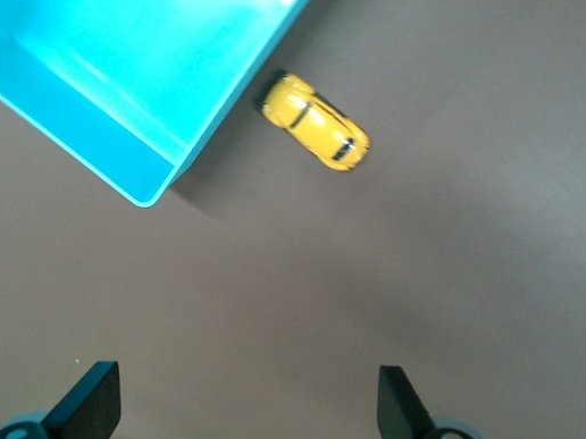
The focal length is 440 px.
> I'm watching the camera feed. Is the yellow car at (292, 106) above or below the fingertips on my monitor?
Above
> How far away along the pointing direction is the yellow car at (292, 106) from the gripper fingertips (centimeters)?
Approximately 25.3 cm
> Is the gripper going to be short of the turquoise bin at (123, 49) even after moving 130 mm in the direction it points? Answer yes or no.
Yes
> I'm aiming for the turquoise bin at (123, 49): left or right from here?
Left
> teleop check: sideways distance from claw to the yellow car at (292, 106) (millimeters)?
24 mm to the right
